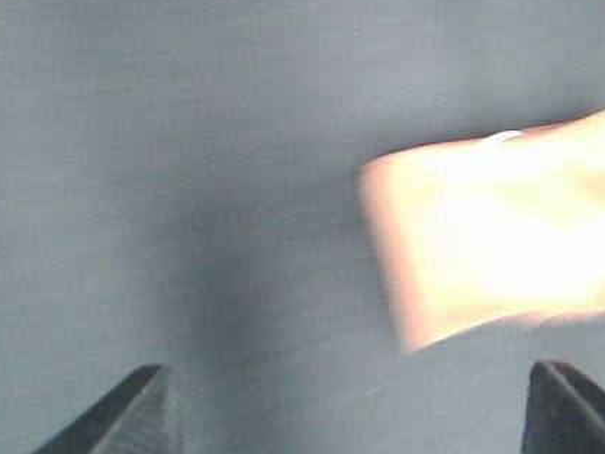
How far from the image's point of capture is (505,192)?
0.40m

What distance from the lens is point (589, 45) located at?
1.415 ft

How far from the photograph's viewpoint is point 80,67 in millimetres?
396

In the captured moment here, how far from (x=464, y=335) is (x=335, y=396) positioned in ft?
0.27

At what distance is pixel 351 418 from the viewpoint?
39.3 cm

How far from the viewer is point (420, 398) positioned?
39.7 centimetres

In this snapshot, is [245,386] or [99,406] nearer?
[99,406]

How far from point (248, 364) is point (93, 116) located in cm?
15.7

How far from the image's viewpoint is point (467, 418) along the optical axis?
0.40 m

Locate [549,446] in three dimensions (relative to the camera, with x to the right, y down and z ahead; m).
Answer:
(0.037, 0.033, 0.106)

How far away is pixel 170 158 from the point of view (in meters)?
0.40

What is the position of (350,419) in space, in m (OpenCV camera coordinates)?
(0.026, 0.106, 0.392)

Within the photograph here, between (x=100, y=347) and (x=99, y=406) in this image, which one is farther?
(x=100, y=347)

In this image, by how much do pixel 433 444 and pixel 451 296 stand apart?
3.26 inches

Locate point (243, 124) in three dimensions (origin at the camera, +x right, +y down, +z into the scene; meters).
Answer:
(-0.033, -0.058, 0.404)

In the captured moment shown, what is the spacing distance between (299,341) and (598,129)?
0.681ft

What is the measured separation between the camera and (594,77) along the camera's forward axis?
0.43 meters

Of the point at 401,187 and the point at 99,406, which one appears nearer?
the point at 99,406

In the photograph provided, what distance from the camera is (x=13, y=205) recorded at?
38.5 centimetres

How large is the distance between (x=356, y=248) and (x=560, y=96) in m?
0.16

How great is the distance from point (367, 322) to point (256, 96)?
0.466 ft
